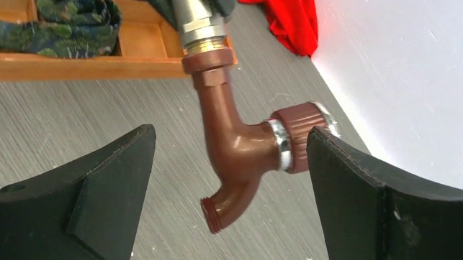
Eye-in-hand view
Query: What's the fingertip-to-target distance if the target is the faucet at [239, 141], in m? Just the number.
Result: 0.008
